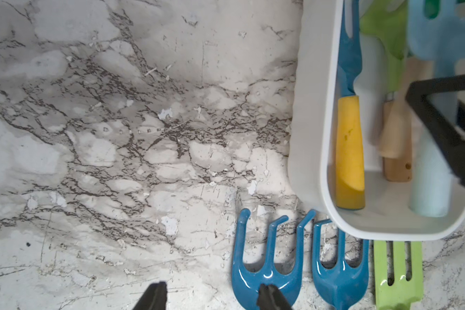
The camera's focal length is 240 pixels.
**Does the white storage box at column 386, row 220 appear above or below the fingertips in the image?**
Above

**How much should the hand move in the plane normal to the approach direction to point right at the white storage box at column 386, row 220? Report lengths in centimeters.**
Right: 15.7 cm, then down: 5.0 cm

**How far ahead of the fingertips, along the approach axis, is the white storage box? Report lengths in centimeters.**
10.4 cm

